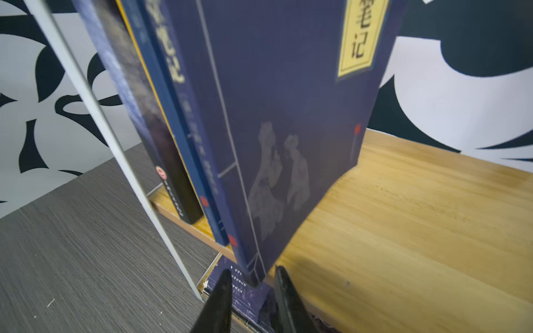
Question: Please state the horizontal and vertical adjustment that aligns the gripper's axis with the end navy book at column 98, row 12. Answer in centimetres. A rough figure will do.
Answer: Left by 5 centimetres; up by 10 centimetres.

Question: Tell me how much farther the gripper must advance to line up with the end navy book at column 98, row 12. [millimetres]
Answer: Approximately 21 millimetres.

